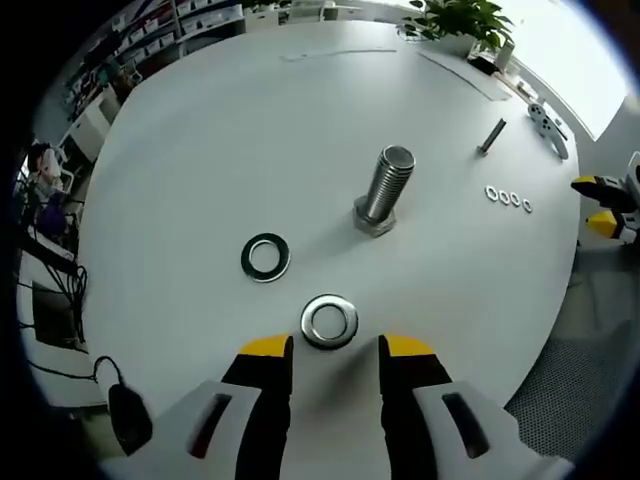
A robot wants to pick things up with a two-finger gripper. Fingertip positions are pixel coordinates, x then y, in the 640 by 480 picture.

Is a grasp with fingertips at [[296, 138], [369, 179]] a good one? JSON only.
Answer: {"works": false, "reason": "finger_hits_object"}

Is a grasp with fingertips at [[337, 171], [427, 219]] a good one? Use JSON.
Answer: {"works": true}

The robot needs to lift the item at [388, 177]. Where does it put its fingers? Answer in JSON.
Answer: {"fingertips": [[343, 166], [423, 223]]}

